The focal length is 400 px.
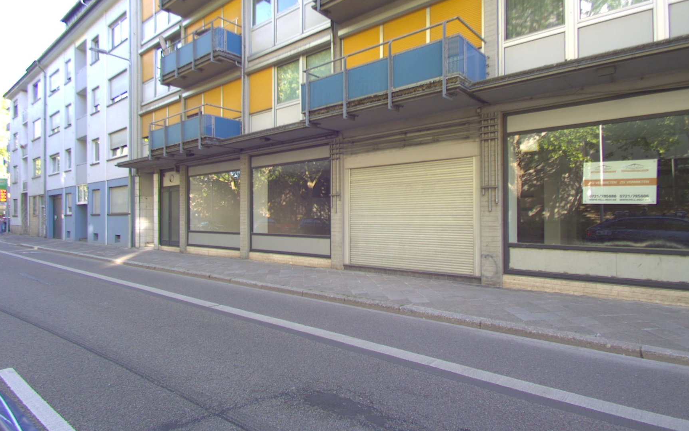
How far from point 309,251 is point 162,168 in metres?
9.01

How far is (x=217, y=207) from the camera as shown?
1660 centimetres

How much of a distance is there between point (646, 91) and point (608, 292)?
10.6 ft

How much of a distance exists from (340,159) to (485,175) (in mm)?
3795

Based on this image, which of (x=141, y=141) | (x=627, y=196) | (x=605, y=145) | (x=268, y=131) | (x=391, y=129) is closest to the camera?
(x=627, y=196)

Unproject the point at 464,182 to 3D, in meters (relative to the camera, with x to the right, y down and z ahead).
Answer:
(2.51, -0.69, 8.53)

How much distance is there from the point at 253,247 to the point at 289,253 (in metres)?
1.77

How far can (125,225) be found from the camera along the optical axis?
61.9ft

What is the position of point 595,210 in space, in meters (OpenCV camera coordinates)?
(11.13, -0.21, 18.38)

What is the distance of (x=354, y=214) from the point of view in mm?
10304

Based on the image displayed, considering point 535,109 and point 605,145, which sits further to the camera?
point 605,145

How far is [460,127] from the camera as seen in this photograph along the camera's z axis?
8308 millimetres

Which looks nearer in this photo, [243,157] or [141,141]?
[243,157]

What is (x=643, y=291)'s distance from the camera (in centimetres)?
671

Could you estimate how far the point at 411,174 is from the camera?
30.5 feet

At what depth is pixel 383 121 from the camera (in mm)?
9457

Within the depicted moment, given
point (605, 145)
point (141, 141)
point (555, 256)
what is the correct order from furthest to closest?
1. point (141, 141)
2. point (605, 145)
3. point (555, 256)

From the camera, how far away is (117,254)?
16254 mm

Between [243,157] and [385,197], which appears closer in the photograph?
[385,197]

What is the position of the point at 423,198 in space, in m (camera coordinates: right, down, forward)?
(1.77, -0.37, 9.12)

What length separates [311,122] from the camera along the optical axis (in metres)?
9.36

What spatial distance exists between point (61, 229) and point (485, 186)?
2891cm

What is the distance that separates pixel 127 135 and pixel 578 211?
63.6 feet
